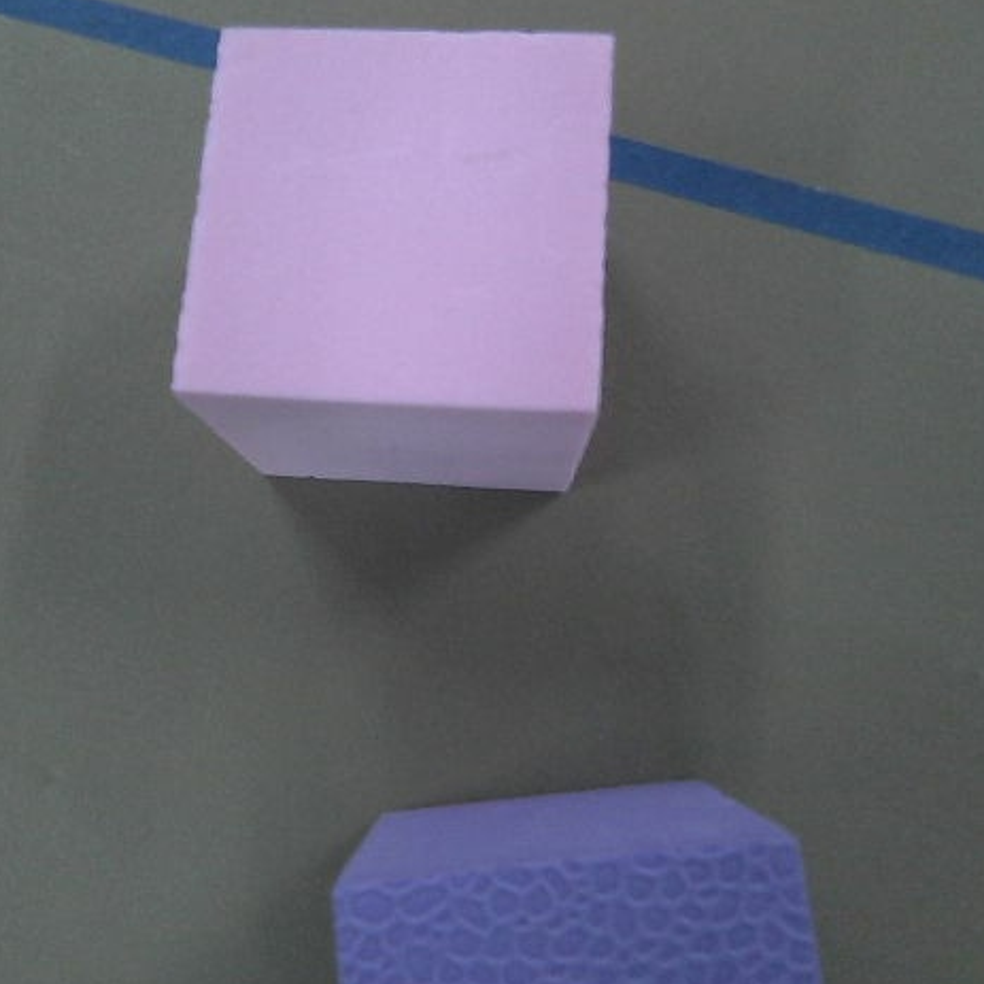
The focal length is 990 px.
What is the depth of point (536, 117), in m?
0.148
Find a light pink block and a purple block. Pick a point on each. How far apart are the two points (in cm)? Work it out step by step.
Light pink block: at (394, 315), depth: about 14.4 cm
Purple block: at (630, 889), depth: about 12.7 cm
Difference across the image: about 8.3 cm
Depth difference = 14.4 - 12.7 = 1.7 cm
Total distance = sqrt(difference across the image^2 + depth difference^2) = sqrt(8.3^2 + 1.7^2) = 8.5 cm
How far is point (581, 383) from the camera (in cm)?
14.0
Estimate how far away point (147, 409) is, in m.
0.210
